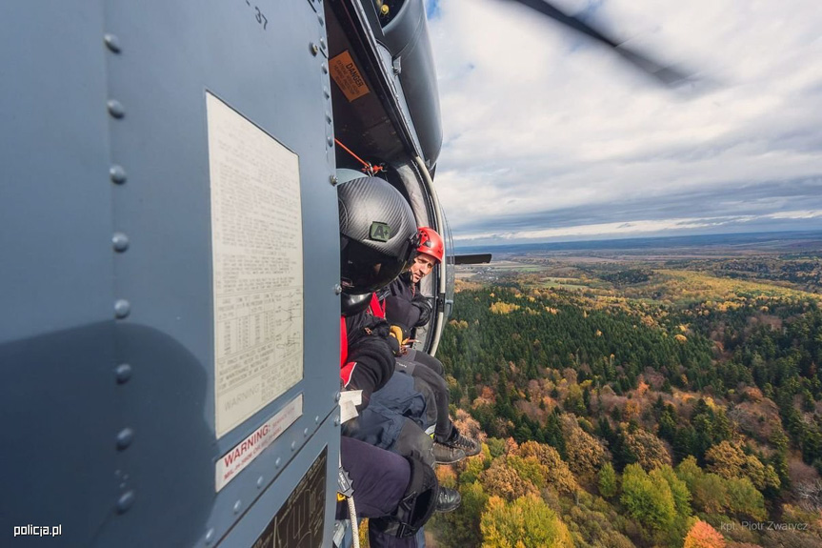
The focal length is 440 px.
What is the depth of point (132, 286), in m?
0.375
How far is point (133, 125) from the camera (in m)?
0.380
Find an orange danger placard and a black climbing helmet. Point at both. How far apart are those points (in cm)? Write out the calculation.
Orange danger placard: pixel (348, 76), depth ≈ 104.3 cm
Black climbing helmet: pixel (372, 233), depth ≈ 97.1 cm
Gap in the image plane ≈ 38.5 cm
Depth gap = 104.3 - 97.1 = 7.2 cm
Distance = √(gap in the image plane² + depth gap²) = √(38.5² + 7.2²) = 39.2 cm
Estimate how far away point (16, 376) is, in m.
0.334
